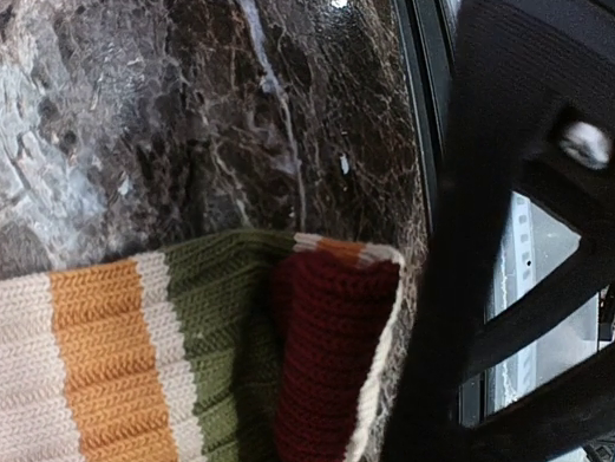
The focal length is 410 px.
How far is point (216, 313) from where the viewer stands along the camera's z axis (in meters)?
0.08

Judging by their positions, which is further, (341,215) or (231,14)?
(341,215)

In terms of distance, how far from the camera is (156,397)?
6.9cm

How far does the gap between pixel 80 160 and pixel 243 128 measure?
0.127 ft

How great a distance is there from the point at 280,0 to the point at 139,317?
0.296 ft

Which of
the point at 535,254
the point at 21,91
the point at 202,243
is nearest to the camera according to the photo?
the point at 21,91

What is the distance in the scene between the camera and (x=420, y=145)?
0.14 m

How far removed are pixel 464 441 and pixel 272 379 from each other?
0.04m

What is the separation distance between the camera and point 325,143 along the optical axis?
11.0 centimetres

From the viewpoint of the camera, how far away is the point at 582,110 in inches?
1.56

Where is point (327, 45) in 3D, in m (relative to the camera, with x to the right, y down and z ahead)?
(0.006, -0.056, 0.114)

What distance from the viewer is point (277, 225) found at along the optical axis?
0.319ft

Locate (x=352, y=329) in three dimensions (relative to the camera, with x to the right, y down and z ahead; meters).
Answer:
(0.008, 0.017, 0.068)

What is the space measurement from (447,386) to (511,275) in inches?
6.25

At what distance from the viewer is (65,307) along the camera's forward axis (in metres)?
0.06

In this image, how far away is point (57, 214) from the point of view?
63mm

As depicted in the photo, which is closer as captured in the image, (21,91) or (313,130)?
(21,91)

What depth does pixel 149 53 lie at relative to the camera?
0.08 meters

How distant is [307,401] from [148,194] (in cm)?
5.0

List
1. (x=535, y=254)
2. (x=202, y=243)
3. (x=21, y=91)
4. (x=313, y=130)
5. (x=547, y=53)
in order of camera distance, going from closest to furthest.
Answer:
(x=547, y=53) < (x=21, y=91) < (x=202, y=243) < (x=313, y=130) < (x=535, y=254)

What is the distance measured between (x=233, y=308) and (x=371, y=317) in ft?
0.10

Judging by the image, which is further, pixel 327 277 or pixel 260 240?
pixel 260 240

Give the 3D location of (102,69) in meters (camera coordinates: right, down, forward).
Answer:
(-0.040, -0.032, 0.069)
